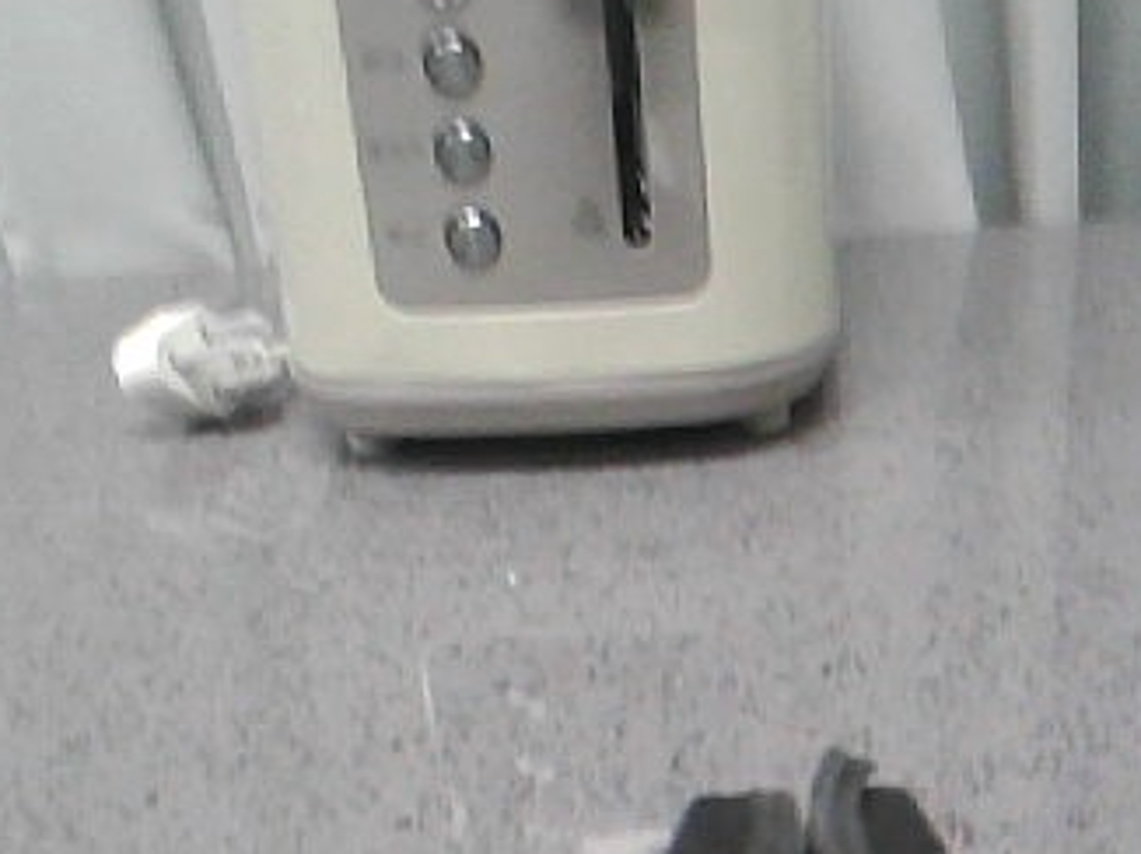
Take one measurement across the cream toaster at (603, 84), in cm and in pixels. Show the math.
Real size: about 14.3 cm
Opposite edges: (245, 99), (822, 76)
Size in pixels = sqrt((822 - 245)^2 + (99 - 76)^2) = 577 px
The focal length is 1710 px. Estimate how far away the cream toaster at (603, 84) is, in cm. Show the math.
Depth = focal length * real size / size in pixels = 1710 * 14.3 / 577 = 42.4 cm
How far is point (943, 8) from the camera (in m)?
0.669
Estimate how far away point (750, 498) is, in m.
0.430
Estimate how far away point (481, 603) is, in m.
0.378
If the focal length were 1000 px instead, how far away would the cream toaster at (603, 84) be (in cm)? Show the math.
Depth = focal length * real size / size in pixels = 1000 * 14.3 / 577 = 24.8 cm
